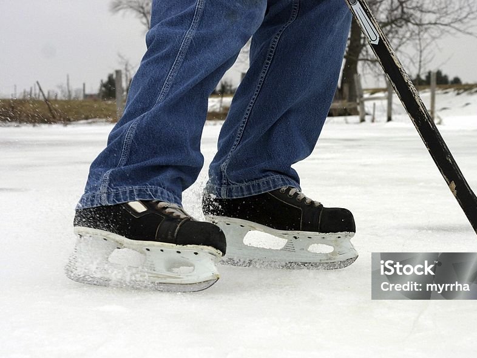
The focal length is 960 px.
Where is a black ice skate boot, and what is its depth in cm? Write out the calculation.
Position in the image: (145, 247)
Edges: (77, 242), (224, 252)
Size in pixels = √((224 - 77)² + (252 - 242)²) = 147 px
Actual size ≈ 26.9 cm
Depth = focal length × actual size / size in pixels = 960 × 26.9 / 147 = 175.7 cm
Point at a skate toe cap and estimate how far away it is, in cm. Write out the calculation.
Position in the image: (202, 235)
Edges: (179, 230), (226, 240)
Size in pixels = √((226 - 179)² + (240 - 230)²) = 48 px
Actual size ≈ 8.6 cm
Depth = focal length × actual size / size in pixels = 960 × 8.6 / 48 = 172.0 cm
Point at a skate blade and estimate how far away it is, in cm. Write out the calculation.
Position in the image: (283, 247)
Edges: (206, 218), (357, 256)
Size in pixels = √((357 - 206)² + (256 - 218)²) = 156 px
Actual size ≈ 32.2 cm
Depth = focal length × actual size / size in pixels = 960 × 32.2 / 156 = 198.2 cm
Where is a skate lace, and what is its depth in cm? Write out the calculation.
Position in the image: (300, 196)
Edges: (281, 187), (319, 204)
Size in pixels = √((319 - 281)² + (204 - 187)²) = 42 px
Actual size ≈ 8.8 cm
Depth = focal length × actual size / size in pixels = 960 × 8.8 / 42 = 201.1 cm
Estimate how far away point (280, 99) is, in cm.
202.4
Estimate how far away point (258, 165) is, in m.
2.009
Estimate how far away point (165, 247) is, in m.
1.738
